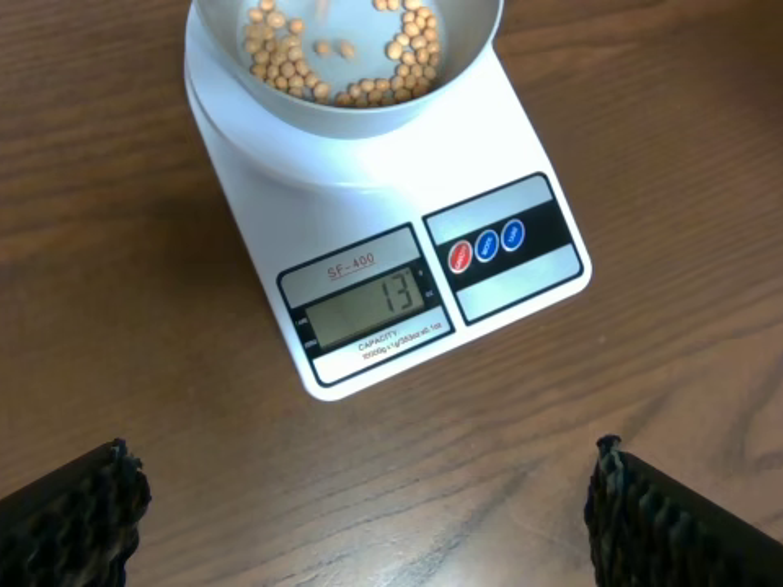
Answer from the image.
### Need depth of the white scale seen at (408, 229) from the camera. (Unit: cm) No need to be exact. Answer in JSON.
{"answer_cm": 25}

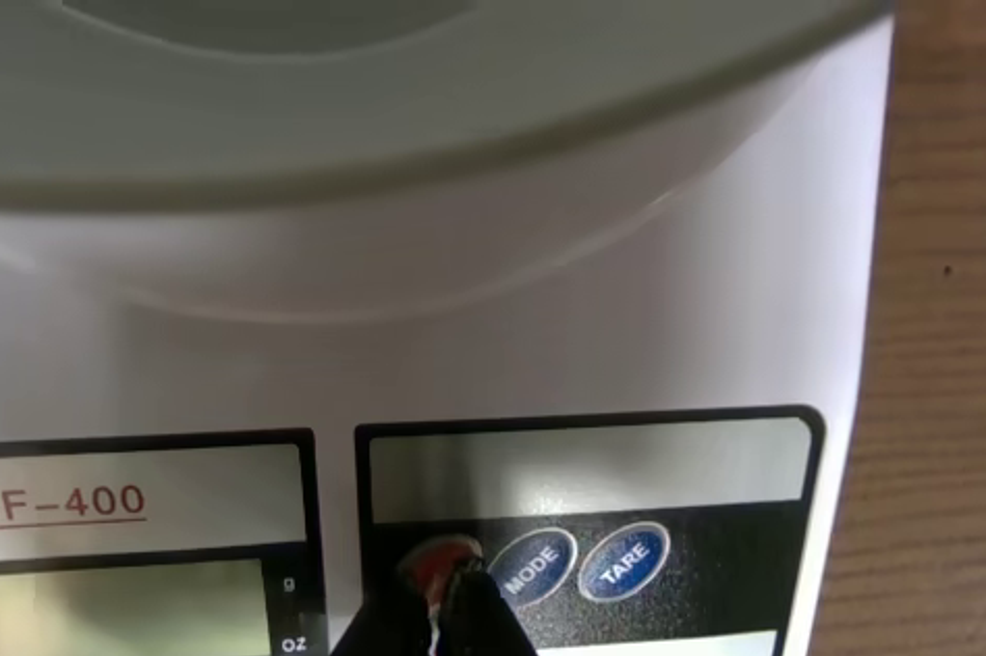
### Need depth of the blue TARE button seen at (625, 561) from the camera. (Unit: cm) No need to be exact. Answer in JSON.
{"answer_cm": 10}

